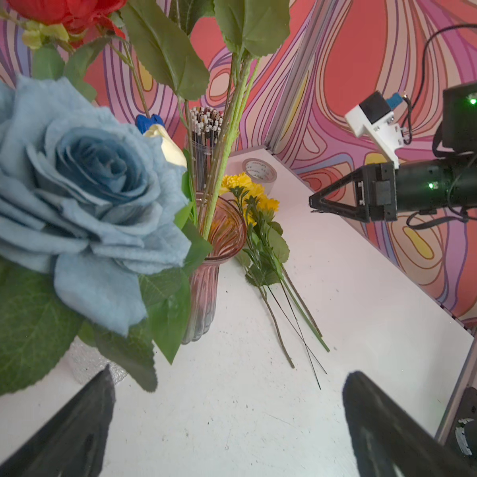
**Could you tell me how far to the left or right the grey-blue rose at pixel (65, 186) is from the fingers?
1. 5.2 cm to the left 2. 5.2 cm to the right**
1

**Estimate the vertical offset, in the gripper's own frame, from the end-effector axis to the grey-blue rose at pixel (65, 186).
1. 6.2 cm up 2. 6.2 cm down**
1

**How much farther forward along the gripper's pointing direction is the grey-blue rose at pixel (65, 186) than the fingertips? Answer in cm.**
2.1 cm

